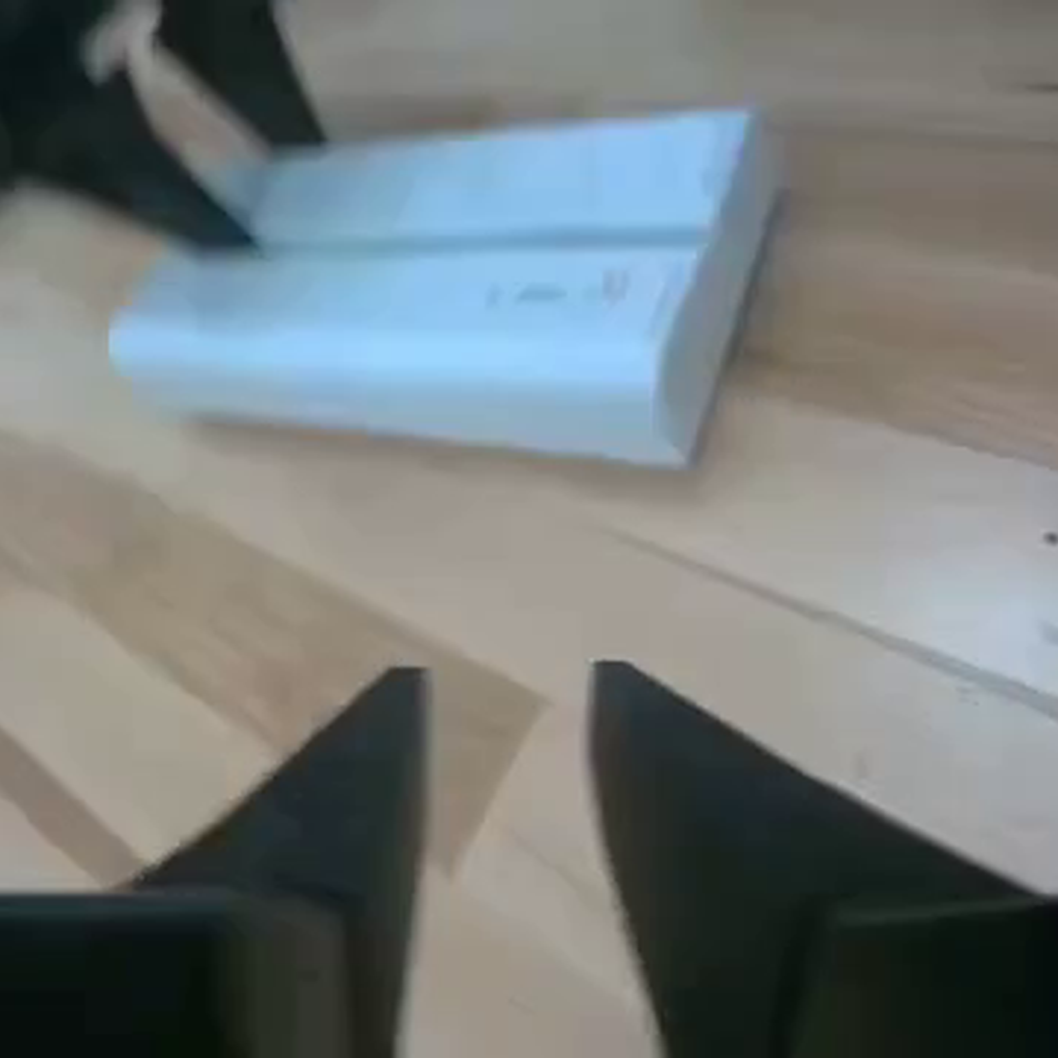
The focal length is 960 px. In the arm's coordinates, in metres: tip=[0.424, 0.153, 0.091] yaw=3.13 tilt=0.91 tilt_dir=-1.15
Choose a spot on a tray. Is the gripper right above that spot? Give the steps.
Tray: pixel (474, 268)
Spot straight below the gripper: (721, 823)
Error right in the picture ≈ -0.038 m
Error up in the picture ≈ 0.135 m
Picture right, in the arm's axes = (cos(yaw), sin(yaw)) = (cos(3.13), sin(3.13)) = (-1.000, 0.012)
Picture up, in the arm's axes = (-sin(yaw), cos(yaw)) = (-0.012, -1.000)
Move = error right × picture right + error up × picture up = -0.038 × (-1.000, 0.012) + 0.135 × (-0.012, -1.000) = (0.036, -0.135) m
Target = tip + move = (0.424, 0.153) + (0.036, -0.135) = (0.460, 0.018) m
Distance to move = √(0.036² + (-0.135)²) = 0.140 m
Lined up (within 0.02 m)? 0.140 ≥ 0.02, so no
